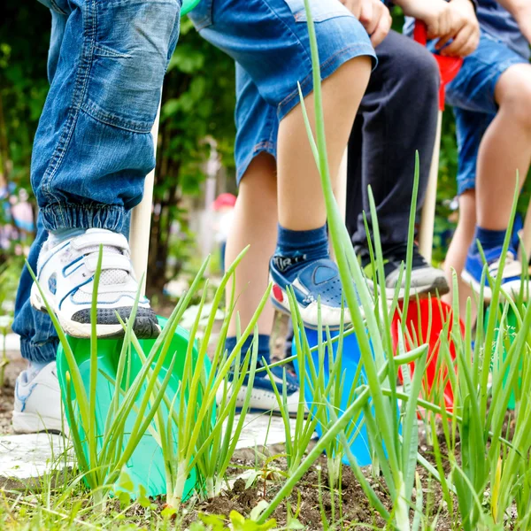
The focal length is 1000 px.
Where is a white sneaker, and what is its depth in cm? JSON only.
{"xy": [79, 285], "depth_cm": 112.0}
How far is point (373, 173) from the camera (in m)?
1.599
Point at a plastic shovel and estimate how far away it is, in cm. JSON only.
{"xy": [434, 173], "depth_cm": 172.4}
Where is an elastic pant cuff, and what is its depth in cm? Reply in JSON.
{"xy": [83, 217], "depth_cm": 115.4}
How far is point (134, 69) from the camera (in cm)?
113.4
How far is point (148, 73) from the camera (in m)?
1.145
